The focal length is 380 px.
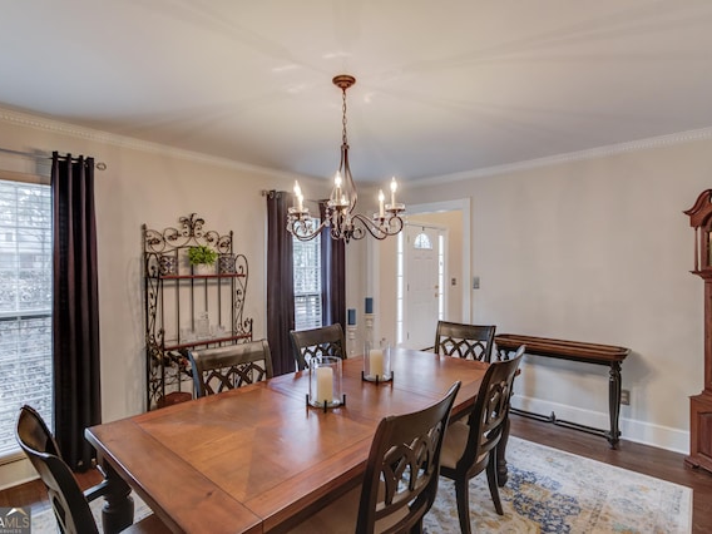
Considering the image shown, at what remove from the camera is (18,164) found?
2532 millimetres

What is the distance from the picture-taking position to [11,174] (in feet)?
8.18

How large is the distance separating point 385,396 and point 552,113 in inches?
84.0

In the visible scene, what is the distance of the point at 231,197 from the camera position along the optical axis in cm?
372

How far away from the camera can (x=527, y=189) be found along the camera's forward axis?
3802mm

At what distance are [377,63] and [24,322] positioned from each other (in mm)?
2825

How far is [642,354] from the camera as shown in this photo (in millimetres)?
3213

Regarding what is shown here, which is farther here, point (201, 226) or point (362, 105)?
point (201, 226)

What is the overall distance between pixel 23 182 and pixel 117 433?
204cm

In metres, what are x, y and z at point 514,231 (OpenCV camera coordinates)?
(1.60, -0.36, 3.90)

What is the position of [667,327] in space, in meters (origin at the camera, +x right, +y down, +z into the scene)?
(2.50, 0.49, 3.10)

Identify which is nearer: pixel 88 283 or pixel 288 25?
pixel 288 25

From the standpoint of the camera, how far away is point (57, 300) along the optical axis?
8.42 ft

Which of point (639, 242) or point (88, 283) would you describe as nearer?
point (88, 283)

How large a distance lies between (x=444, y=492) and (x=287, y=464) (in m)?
1.65

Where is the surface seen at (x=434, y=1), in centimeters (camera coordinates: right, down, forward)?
(30, -102, 148)

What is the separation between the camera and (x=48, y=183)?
2645 millimetres

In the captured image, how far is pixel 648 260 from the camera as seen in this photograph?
3182 millimetres

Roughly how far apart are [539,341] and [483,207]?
4.82 ft

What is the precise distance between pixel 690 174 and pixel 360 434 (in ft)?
10.7

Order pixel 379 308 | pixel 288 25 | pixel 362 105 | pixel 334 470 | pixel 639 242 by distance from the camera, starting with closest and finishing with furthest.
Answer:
pixel 334 470
pixel 288 25
pixel 362 105
pixel 639 242
pixel 379 308

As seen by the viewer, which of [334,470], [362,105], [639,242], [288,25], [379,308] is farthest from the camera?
[379,308]

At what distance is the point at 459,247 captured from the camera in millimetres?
6839
